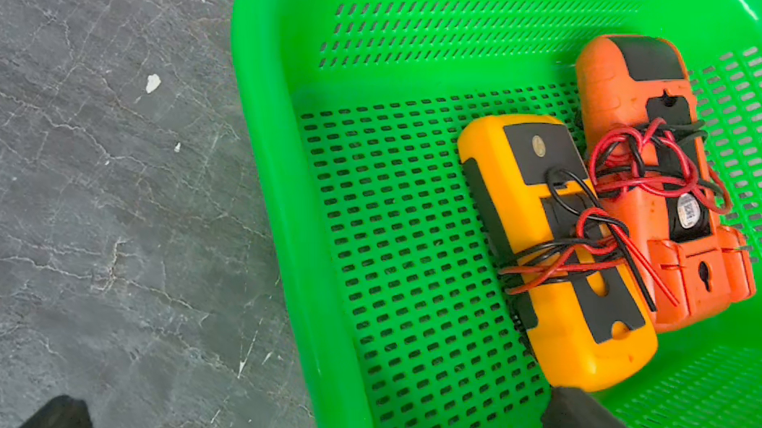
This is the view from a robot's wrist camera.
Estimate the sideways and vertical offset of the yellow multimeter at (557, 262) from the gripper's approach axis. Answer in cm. 11.7 centimeters right; 6.5 centimeters down.
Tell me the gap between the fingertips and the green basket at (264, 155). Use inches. 3.0 inches.
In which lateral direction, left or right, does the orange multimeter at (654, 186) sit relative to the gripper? Right.
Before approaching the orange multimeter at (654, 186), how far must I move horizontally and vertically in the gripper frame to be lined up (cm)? 19.7 centimeters right; 5.8 centimeters down.
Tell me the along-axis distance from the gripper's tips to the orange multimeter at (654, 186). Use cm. 18.2 centimeters.
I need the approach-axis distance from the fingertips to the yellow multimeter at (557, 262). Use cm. 12.7 centimeters.
